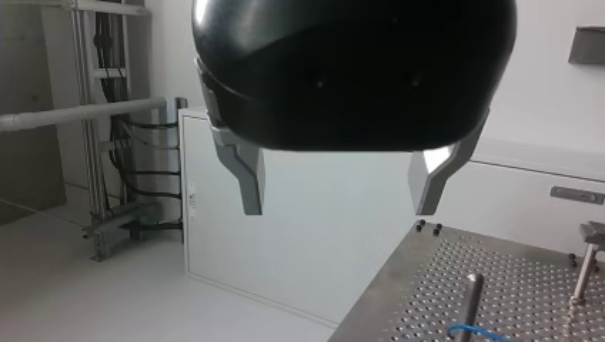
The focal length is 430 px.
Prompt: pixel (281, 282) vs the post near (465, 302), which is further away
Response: pixel (281, 282)

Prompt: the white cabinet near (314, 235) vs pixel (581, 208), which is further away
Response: the white cabinet near (314, 235)

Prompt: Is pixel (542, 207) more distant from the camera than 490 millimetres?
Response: yep

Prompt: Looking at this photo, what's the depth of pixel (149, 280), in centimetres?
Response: 175.7 centimetres

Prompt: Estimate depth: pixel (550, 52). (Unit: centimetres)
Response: 124.5 centimetres

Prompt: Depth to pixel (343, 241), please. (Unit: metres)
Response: 1.429 metres

